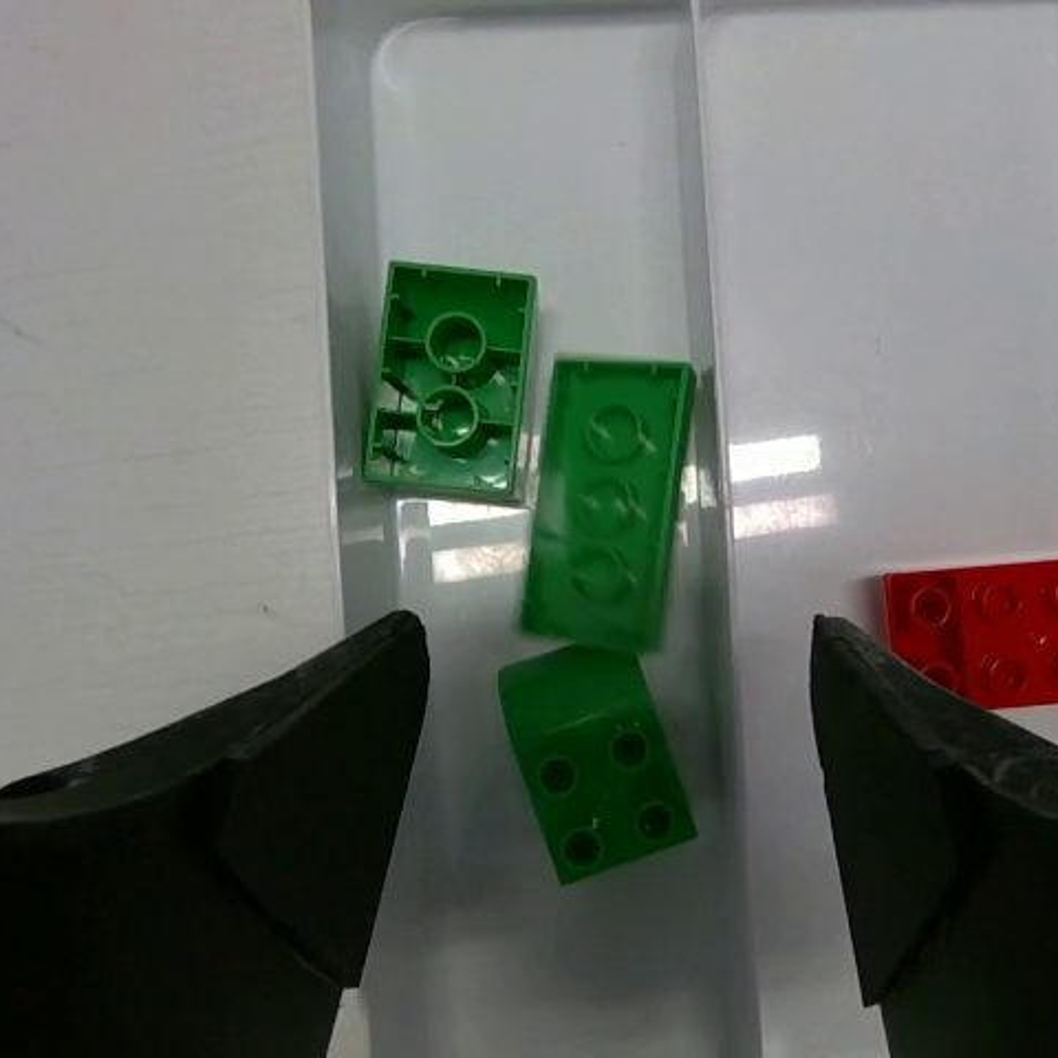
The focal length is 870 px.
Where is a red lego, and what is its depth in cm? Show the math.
Position in the image: (1032, 629)
Opposite edges: (1020, 562), (1032, 707)
Size in the image = √((1032 − 1020)² + (707 − 562)²) = 145 px
Real size ≈ 3.2 cm
Distance from the camera = focal length × real size ÷ size in the image = 870 × 3.2 ÷ 145 = 19.2 cm
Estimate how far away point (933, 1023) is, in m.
0.083
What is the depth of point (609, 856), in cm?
18.4
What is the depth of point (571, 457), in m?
0.188
